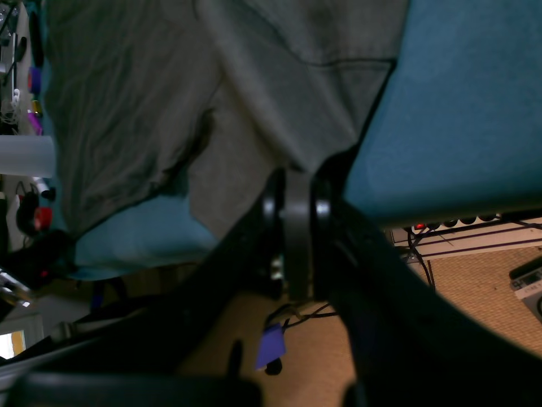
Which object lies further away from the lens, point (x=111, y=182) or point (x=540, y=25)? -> point (x=111, y=182)
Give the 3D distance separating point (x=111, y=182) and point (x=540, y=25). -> approx. 379 millimeters
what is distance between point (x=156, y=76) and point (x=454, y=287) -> approx. 823 millimeters
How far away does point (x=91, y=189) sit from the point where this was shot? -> approx. 418 millimeters
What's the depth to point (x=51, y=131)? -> approx. 596 millimeters
